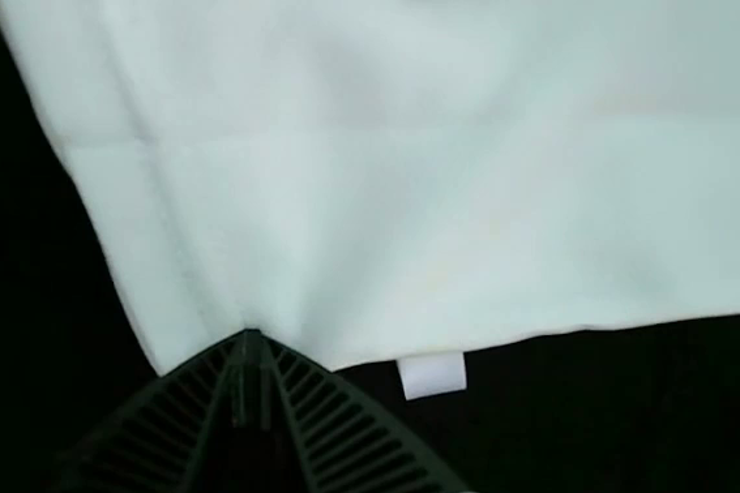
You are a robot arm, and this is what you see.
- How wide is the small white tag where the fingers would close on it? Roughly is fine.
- 1 cm
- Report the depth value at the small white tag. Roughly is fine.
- 16 cm
